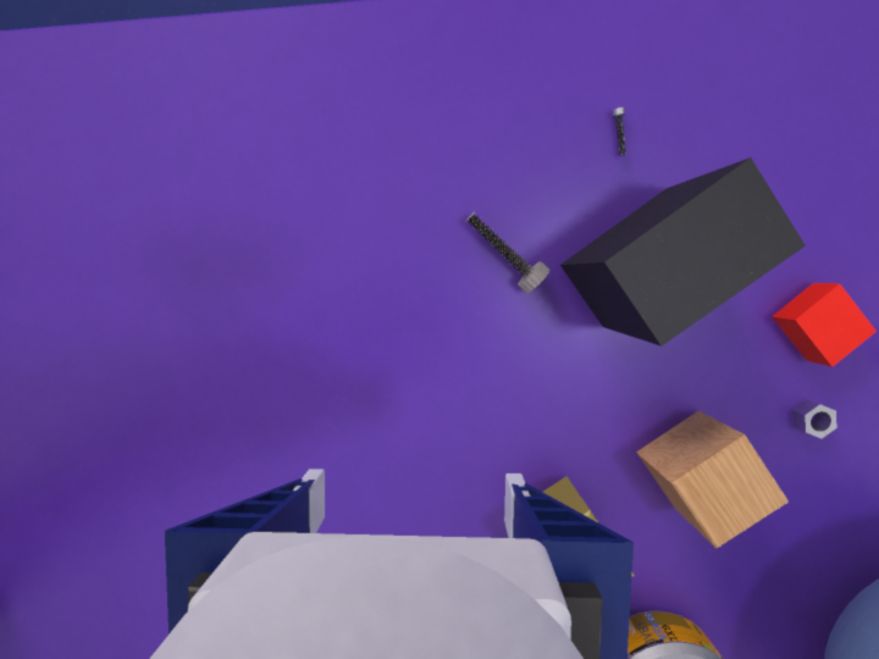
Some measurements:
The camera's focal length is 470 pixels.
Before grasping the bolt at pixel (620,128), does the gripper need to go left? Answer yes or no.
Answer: No
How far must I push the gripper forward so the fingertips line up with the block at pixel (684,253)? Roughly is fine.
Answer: 6 centimetres
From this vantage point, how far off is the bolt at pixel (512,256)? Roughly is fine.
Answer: 27 centimetres
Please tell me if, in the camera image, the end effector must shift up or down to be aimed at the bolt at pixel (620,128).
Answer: Up
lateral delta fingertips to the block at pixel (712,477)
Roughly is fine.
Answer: 15 centimetres right
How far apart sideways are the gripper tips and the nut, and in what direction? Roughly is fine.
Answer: 25 centimetres right
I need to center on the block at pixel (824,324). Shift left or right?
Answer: Right
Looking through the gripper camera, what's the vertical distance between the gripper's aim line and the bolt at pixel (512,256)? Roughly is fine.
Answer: 9 centimetres up
